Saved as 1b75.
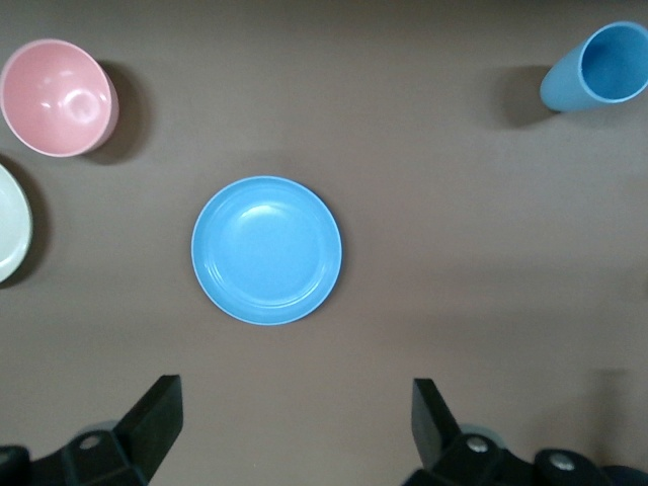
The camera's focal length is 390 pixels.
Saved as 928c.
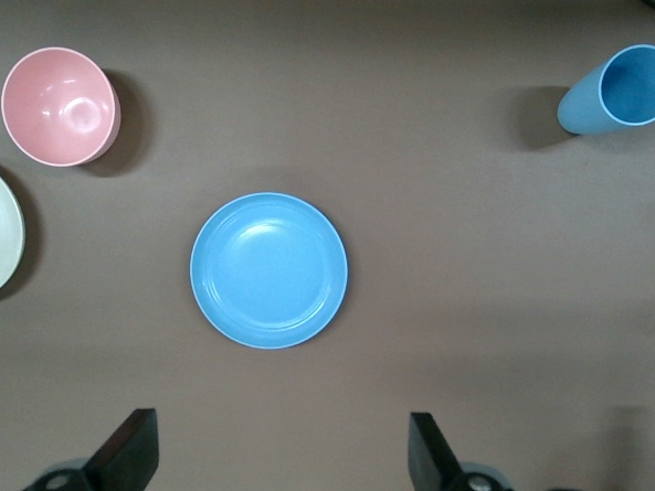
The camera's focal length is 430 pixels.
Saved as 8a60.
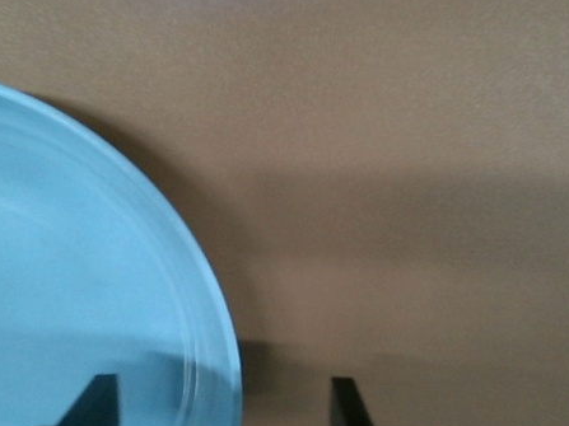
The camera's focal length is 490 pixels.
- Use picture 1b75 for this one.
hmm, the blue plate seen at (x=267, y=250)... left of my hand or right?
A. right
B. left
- B. left
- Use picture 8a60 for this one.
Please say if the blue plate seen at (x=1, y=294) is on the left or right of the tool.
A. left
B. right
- A. left
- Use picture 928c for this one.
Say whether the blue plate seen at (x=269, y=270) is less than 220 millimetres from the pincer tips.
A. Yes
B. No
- B. No
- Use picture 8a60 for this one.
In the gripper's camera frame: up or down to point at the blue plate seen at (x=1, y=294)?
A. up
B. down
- A. up
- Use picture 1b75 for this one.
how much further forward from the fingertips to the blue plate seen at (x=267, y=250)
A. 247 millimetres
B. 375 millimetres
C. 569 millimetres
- B. 375 millimetres
